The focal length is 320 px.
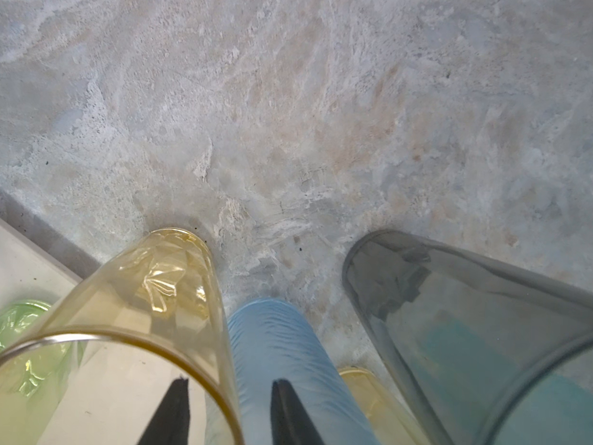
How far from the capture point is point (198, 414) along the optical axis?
0.130 metres

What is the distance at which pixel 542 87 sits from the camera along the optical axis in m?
0.248

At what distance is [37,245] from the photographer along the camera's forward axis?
0.188 metres

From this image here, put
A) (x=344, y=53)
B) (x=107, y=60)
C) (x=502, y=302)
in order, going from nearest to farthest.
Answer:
(x=502, y=302) < (x=107, y=60) < (x=344, y=53)

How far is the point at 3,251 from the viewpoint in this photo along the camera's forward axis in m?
0.181

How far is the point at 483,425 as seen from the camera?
0.349 feet

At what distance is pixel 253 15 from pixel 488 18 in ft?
0.490

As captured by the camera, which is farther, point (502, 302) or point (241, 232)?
point (241, 232)

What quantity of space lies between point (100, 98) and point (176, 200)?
0.247 ft

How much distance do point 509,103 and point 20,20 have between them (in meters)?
0.314

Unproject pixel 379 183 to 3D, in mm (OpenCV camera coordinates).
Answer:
(54, -25, 236)

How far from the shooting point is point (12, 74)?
16.4 cm

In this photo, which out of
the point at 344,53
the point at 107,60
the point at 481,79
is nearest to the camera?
the point at 107,60

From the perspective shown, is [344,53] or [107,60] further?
[344,53]

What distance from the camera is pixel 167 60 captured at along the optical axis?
0.185 metres

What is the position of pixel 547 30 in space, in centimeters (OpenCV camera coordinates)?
(15.7, -11.5, 23.9)

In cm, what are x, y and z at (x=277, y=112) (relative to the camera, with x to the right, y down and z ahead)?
(-1.4, -6.7, 20.8)

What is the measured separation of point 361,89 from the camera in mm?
218

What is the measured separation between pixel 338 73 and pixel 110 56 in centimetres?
14.2

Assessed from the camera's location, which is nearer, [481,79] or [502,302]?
[502,302]

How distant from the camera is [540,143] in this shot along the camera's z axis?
257mm

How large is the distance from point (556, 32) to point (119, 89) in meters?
0.282

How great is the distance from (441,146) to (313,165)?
8.9 cm
